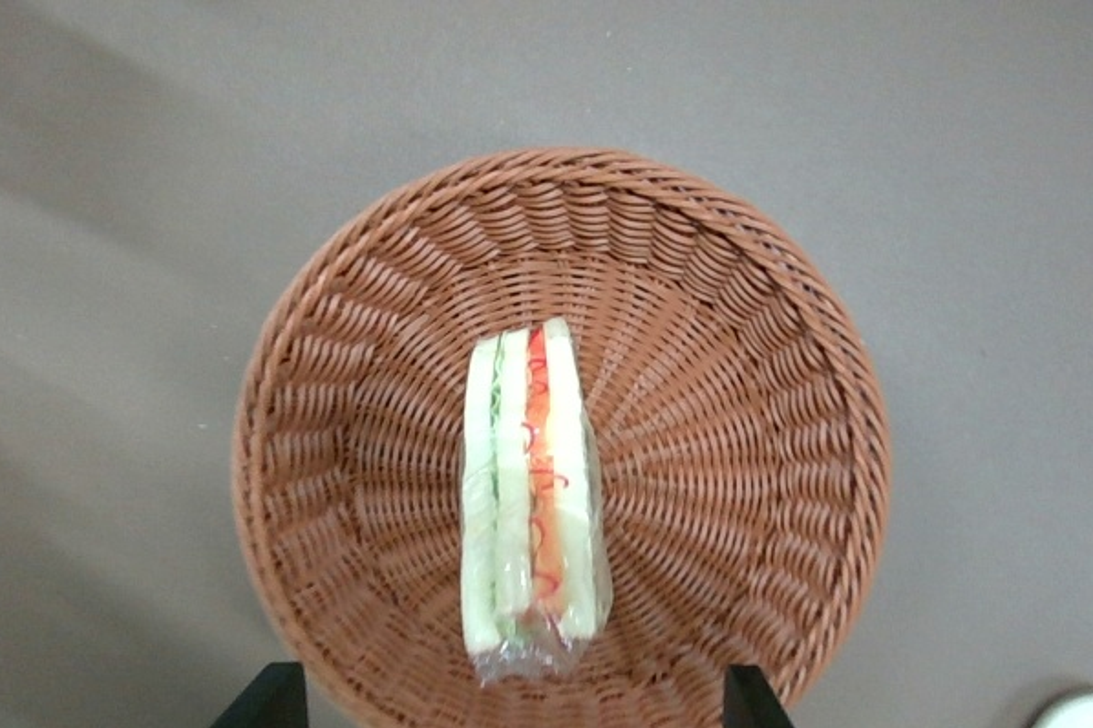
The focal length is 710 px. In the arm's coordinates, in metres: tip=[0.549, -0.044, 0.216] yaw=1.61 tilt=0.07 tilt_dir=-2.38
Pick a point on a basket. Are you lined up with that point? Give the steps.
Basket: at (752, 310)
Spot straight below the gripper: (550, 562)
Error right in the image ≈ 0.088 m
Error up in the image ≈ 0.095 m
Image right, in the arm's axes = (cos(yaw), sin(yaw)) = (cos(1.61), sin(1.61)) = (-0.039, 0.999)
Image up, in the arm's axes = (-sin(yaw), cos(yaw)) = (-0.999, -0.039)
Move = error right × image right + error up × image up = 0.088 × (-0.039, 0.999) + 0.095 × (-0.999, -0.039) = (-0.098, 0.084) m
Goal = tip + move = (0.549, -0.044) + (-0.098, 0.084) = (0.451, 0.040) m
Distance to move = √((-0.098)² + 0.084²) = 0.129 m
Lined up (within 0.02 m)? 0.129 ≥ 0.02, so no
